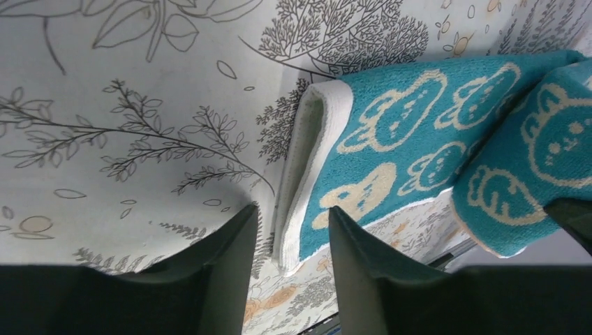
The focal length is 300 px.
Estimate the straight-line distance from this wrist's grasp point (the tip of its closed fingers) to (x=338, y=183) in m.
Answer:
0.03

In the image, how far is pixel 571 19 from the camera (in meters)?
0.22

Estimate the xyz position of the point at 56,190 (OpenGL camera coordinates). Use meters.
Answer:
(-0.073, -0.006, -0.090)

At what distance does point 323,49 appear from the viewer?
0.371ft

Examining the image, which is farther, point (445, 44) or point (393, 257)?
point (445, 44)

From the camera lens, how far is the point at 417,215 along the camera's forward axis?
315mm

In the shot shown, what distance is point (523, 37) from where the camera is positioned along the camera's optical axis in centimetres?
19.9

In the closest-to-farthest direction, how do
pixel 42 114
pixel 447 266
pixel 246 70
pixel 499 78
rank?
1. pixel 42 114
2. pixel 246 70
3. pixel 499 78
4. pixel 447 266

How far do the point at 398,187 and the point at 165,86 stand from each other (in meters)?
0.18

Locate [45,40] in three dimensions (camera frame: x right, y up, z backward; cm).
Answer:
(-5.7, 2.9, -6.8)

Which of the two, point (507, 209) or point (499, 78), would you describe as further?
point (507, 209)

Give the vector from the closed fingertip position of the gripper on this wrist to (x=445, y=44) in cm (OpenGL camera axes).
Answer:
(7.9, 8.5, -0.5)

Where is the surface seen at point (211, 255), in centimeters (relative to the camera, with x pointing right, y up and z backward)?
(-2.4, -2.4, -8.3)

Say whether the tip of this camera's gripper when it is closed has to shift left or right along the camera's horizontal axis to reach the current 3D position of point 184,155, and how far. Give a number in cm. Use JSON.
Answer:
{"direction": "left", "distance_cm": 3.8}

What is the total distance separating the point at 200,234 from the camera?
0.14m

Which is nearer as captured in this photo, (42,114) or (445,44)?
(42,114)

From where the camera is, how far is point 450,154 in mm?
230

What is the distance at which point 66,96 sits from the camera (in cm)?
7.6

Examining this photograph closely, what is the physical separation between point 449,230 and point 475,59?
0.37m

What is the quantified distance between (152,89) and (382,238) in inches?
10.33

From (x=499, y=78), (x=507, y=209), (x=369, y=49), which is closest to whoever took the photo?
(x=369, y=49)

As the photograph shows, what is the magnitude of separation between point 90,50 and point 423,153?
192 mm

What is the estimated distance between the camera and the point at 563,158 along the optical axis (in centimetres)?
18.2

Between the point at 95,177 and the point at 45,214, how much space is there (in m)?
0.02

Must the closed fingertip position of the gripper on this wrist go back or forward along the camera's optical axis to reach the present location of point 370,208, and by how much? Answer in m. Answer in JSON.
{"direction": "forward", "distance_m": 0.064}

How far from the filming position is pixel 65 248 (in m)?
0.10

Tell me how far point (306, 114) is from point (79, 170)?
0.08 m
